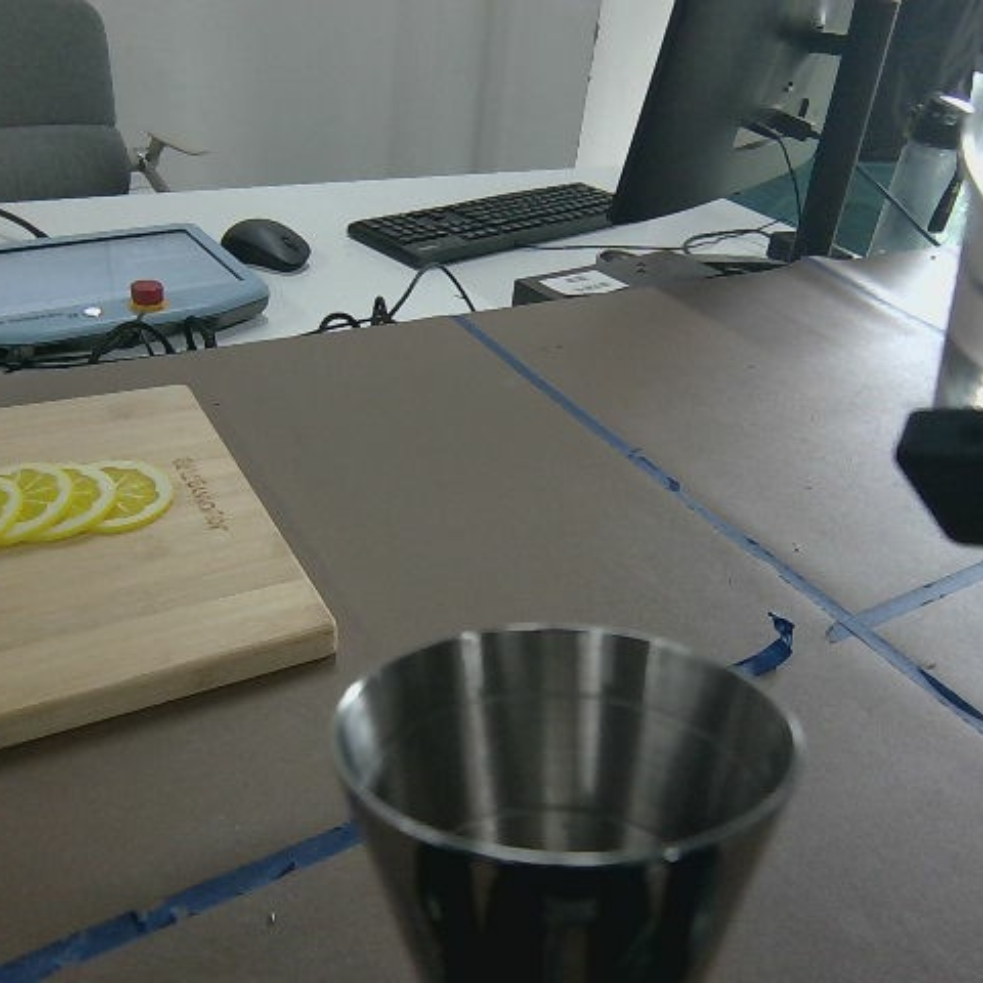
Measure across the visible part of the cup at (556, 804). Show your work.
Actual size ≈ 5.8 cm
Edge pixels: (351, 804), (783, 804)
Size in pixels = 783 − 351 = 432 px
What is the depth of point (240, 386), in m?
0.611
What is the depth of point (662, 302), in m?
0.811
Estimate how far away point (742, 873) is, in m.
0.124
